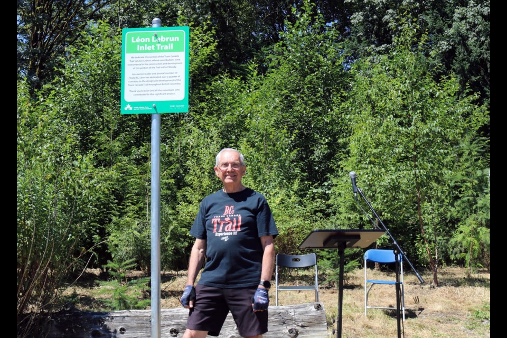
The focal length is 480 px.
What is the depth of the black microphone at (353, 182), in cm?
397.1
